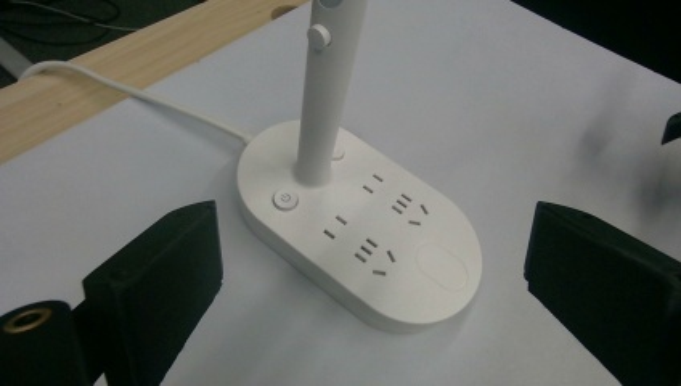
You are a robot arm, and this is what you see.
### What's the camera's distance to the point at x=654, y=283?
approx. 6.1 cm

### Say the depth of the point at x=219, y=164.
approx. 26.7 cm

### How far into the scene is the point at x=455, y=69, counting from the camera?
approx. 37.7 cm

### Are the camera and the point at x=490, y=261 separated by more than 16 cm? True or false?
true

